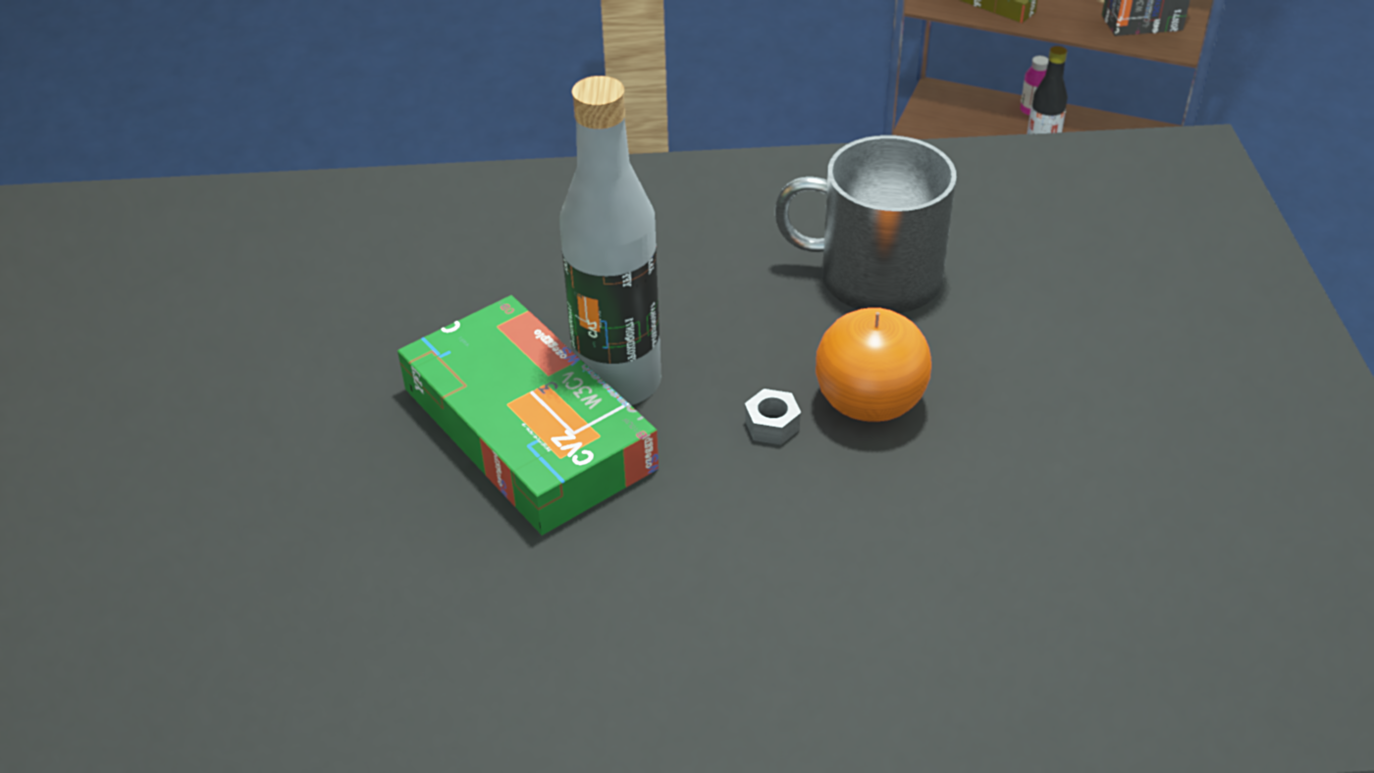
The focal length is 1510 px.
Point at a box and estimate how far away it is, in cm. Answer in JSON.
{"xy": [529, 413], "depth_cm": 96.8}
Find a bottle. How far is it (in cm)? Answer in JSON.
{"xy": [610, 249], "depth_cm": 93.1}
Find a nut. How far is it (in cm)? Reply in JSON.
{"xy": [772, 427], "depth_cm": 98.6}
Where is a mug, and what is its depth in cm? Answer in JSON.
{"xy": [875, 237], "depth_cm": 104.3}
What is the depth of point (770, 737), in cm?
83.5
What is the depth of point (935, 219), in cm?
104.2
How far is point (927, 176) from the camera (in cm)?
109.3
